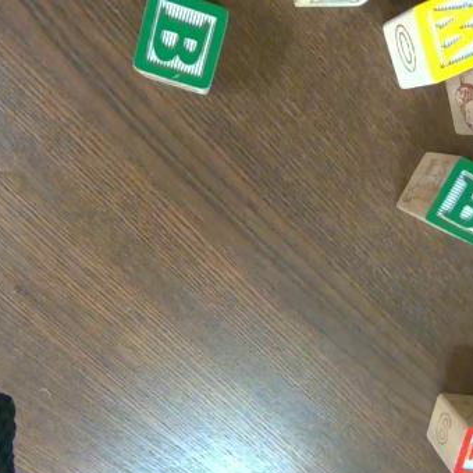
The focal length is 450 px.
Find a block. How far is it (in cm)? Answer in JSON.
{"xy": [185, 22], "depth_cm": 16.7}
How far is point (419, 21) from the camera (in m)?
0.172
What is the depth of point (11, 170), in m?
0.207
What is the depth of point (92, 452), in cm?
25.1
